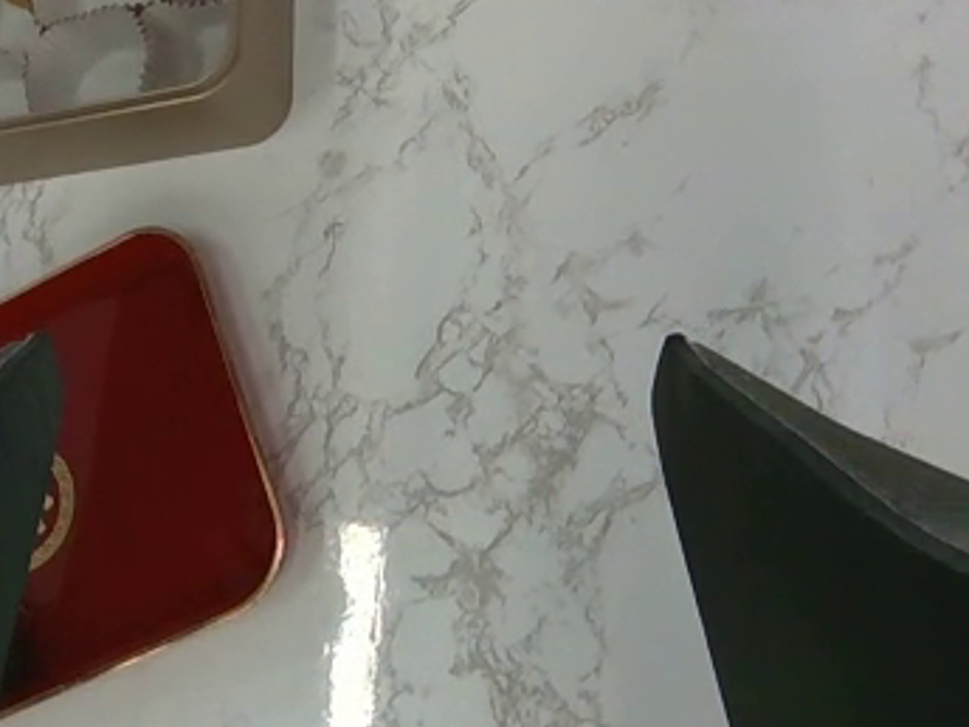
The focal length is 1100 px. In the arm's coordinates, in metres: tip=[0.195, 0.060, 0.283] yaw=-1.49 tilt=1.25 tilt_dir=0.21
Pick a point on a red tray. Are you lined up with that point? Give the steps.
Red tray: at (159, 528)
Where the gripper would land if lowered vertically: (627, 527)
Gap right in the image ≈ -0.187 m
Gap up in the image ≈ 0.006 m
Image right, in the arm's axes = (cos(yaw), sin(yaw)) = (cos(-1.49), sin(-1.49)) = (0.081, -0.997)
Image up, in the arm's axes = (-sin(yaw), cos(yaw)) = (0.997, 0.081)
Move = gap right · image right + gap up · image up = -0.187 · (0.081, -0.997) + 0.006 · (0.997, 0.081) = (-0.009, 0.187) m
New position = tip + move = (0.195, 0.060) + (-0.009, 0.187) = (0.186, 0.247) m
Length of the move = √((-0.009)² + 0.187²) = 0.187 m
Lined up (within 0.02 m)? 0.187 ≥ 0.02, so no
